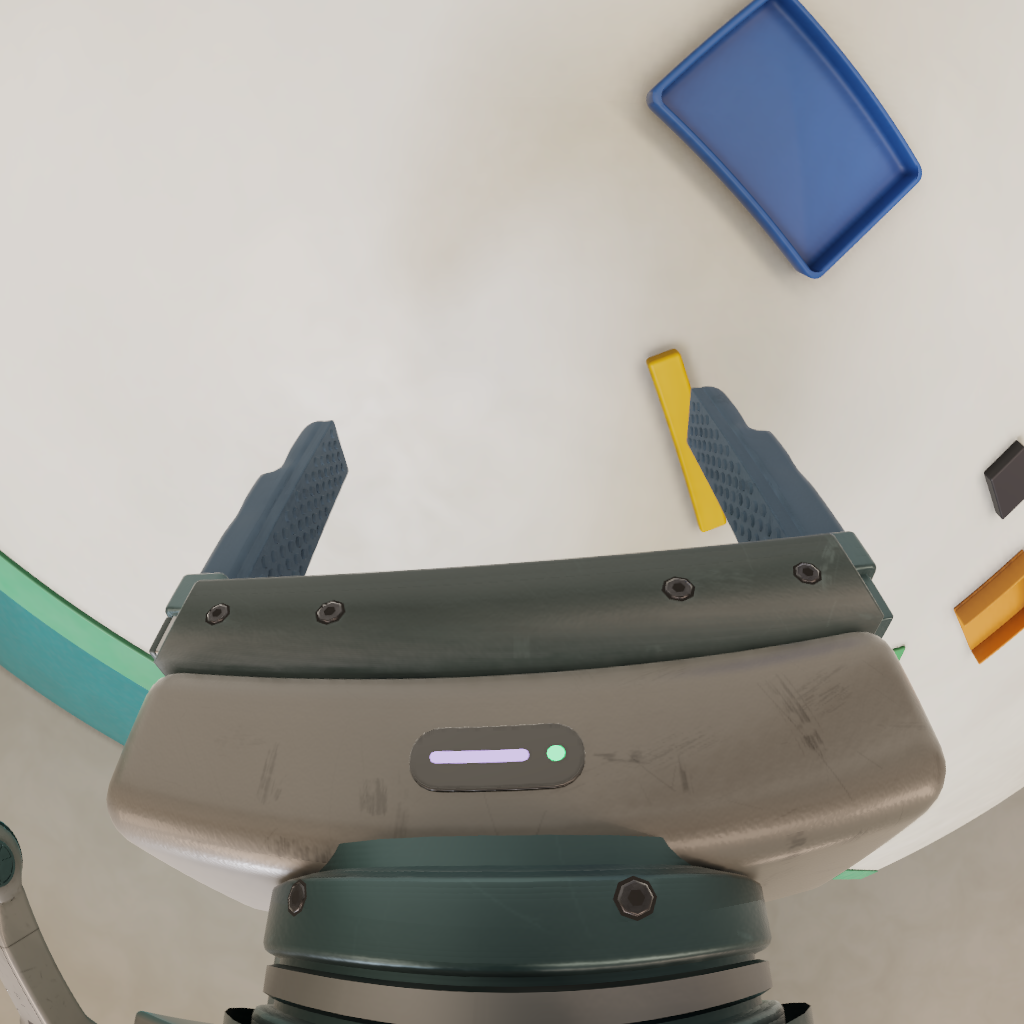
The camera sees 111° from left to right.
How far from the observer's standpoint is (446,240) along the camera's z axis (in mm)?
187

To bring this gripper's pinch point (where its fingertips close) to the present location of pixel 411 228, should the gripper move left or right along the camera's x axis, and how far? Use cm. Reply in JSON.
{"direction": "left", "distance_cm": 3.9}

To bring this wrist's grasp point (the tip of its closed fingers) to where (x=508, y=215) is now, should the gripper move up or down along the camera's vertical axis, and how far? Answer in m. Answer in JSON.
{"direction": "up", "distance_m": 0.087}

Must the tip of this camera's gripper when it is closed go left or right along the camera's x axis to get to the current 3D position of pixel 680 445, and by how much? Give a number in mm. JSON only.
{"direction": "right", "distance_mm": 77}

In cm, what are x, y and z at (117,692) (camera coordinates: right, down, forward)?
(-181.9, 83.2, 186.6)

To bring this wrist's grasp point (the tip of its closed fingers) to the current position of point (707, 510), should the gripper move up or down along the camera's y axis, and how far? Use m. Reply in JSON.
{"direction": "down", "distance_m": 0.025}

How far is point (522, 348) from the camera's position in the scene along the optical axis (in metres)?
0.214

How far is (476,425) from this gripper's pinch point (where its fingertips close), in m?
0.077

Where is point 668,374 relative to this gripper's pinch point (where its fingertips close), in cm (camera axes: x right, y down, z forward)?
(6.6, -3.2, 4.9)

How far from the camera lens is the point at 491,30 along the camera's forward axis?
136 mm

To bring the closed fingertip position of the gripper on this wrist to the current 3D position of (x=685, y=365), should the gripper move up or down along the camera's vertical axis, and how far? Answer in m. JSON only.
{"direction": "up", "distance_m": 0.038}

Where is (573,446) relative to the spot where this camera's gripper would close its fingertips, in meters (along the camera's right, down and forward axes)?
(0.028, -0.004, 0.080)

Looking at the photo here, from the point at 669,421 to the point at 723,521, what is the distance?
0.222 feet

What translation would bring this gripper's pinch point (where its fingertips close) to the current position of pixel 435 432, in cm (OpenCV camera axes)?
(-3.5, -1.0, 7.6)

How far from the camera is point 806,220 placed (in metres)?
0.171

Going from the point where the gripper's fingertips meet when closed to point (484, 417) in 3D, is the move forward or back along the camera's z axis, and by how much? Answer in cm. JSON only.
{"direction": "forward", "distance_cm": 7.2}

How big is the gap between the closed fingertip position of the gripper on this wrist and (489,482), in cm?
9.4

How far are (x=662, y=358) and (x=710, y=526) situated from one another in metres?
0.096

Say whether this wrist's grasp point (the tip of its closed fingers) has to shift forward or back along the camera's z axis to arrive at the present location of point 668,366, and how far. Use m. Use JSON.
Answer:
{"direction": "forward", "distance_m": 0.047}
